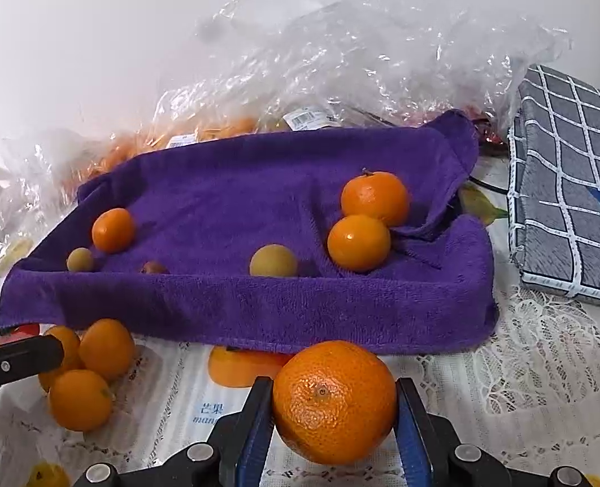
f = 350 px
How far away does the purple towel seen at (243,230) sit from the point where this was shot? No need to be exact. Answer in a sentence.
The purple towel seen at (243,230) is at a depth of 0.25 m.
Could you tell me how far apart the point at (393,412) and the purple towel seen at (243,230) really are? No need to be exact. Answer in a sentence.
The purple towel seen at (243,230) lies at a distance from the point at (393,412) of about 0.18 m.
Can you tell how far the point at (440,337) is from the camera? No need to be exact. Answer in a sentence.
The estimated depth of the point at (440,337) from the camera is 0.13 m.
What is the true 3D distance from the point at (213,408) to the point at (179,482)? No need to be exact. Answer in a sentence.
The point at (213,408) and the point at (179,482) are 0.09 m apart.
Which object lies further away from the lens, the point at (414,118) or the point at (213,408)? Answer in a sentence.
Of the point at (414,118) and the point at (213,408), the more distant from the viewpoint is the point at (414,118).
Which has the larger depth value, the point at (393,412) or the point at (487,132)? Answer in a sentence.
Of the two, the point at (393,412) and the point at (487,132), the farther is the point at (487,132).
Okay, the point at (179,482) versus the point at (511,281): which one's closer to the camera? Answer in a sentence.
In the comparison between the point at (179,482) and the point at (511,281), the closer to the camera is the point at (179,482).
